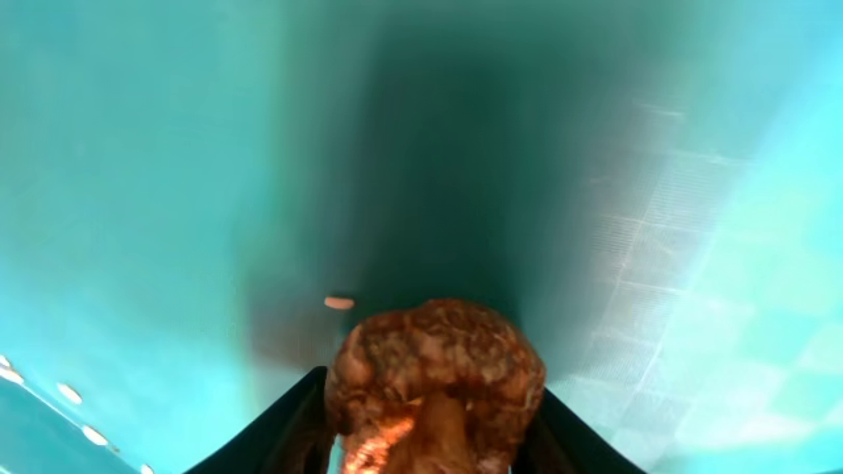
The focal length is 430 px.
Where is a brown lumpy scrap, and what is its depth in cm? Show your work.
Pixel: (443, 346)
Edge pixels: (327, 386), (543, 386)
Size in the image = 543 - 327 = 216 px
Real size: about 3.9 cm
Depth = focal length * real size / size in the image = 430 * 3.9 / 216 = 7.8 cm
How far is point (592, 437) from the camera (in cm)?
6.4
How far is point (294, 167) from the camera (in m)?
0.08
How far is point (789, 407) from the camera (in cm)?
8.7
